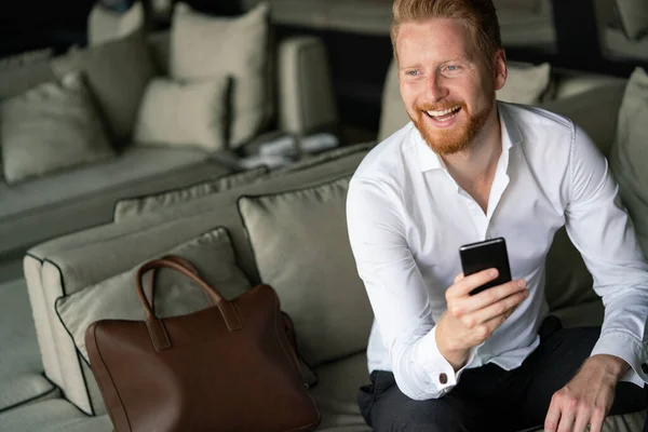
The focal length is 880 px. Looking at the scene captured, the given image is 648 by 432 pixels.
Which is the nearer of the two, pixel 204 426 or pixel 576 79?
pixel 204 426

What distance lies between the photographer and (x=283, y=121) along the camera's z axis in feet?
12.7

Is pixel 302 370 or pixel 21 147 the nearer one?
pixel 302 370

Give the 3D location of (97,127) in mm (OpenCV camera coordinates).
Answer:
(-947, -368, 3689)

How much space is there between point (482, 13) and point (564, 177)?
34cm

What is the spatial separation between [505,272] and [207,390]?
2.18ft

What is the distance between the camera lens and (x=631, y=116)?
208 centimetres

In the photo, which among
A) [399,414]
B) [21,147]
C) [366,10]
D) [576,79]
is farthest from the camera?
[366,10]

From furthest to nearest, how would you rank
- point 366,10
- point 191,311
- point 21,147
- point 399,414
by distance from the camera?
point 366,10 > point 21,147 > point 191,311 > point 399,414

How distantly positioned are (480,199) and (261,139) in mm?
2209

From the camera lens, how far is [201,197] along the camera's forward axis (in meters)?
2.11

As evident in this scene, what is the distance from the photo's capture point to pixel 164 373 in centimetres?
166

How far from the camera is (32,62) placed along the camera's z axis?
3.94m

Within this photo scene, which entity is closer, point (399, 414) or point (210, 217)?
point (399, 414)

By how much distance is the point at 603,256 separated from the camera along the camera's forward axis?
166 cm

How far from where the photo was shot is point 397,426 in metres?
1.53

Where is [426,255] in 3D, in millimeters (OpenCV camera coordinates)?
(187, 72, 1612)

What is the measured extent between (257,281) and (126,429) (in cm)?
50

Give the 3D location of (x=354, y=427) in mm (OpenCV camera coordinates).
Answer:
(62, 426, 1779)

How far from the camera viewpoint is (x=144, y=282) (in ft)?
6.08

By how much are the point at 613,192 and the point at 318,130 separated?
7.59 ft

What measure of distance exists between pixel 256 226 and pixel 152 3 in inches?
175

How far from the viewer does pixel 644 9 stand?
2812mm
